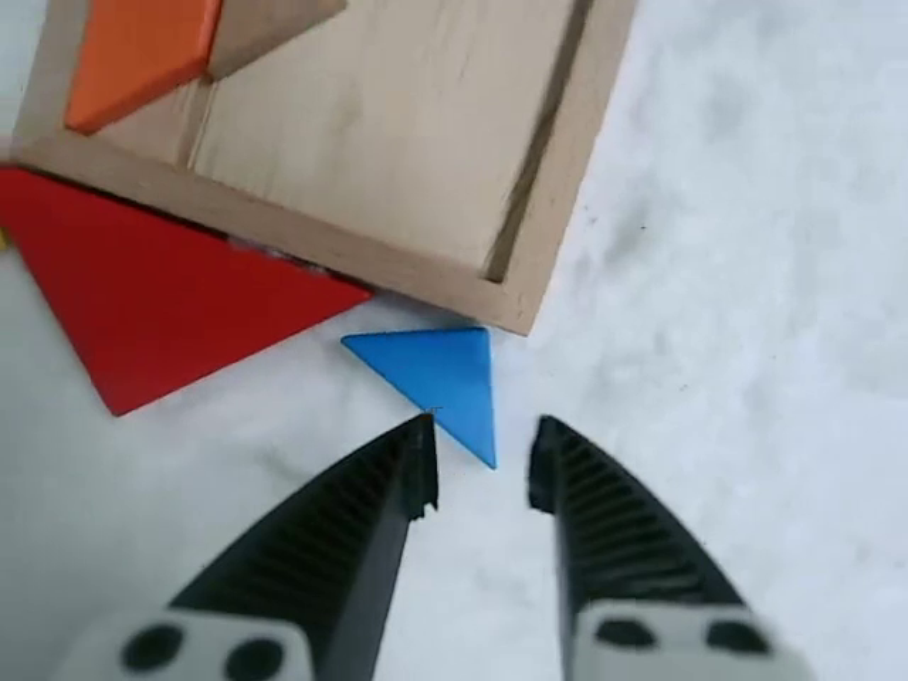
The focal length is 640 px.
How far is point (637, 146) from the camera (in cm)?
14.9
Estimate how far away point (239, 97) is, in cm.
14.4
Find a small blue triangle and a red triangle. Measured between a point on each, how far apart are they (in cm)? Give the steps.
Small blue triangle: pixel (443, 378), depth: about 15.2 cm
Red triangle: pixel (149, 298), depth: about 14.5 cm
Difference in the image plane: about 6.9 cm
Depth difference = 15.2 - 14.5 = 0.7 cm
Distance = sqrt(difference in the image plane^2 + depth difference^2) = sqrt(6.9^2 + 0.7^2) = 6.9 cm
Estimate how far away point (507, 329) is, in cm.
15.0
